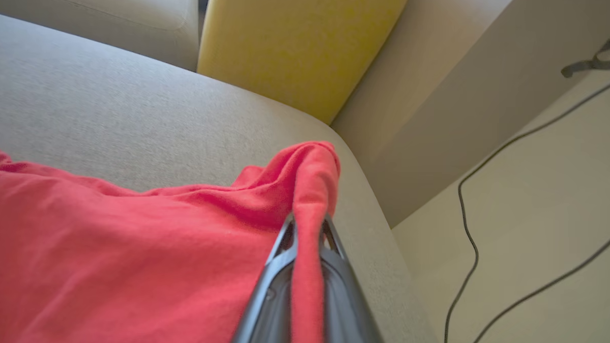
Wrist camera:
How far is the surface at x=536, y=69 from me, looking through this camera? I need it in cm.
Roughly 34.2 cm.
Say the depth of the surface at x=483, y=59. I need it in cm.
33.0 cm or so.
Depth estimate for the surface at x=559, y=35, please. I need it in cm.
Roughly 31.0 cm.
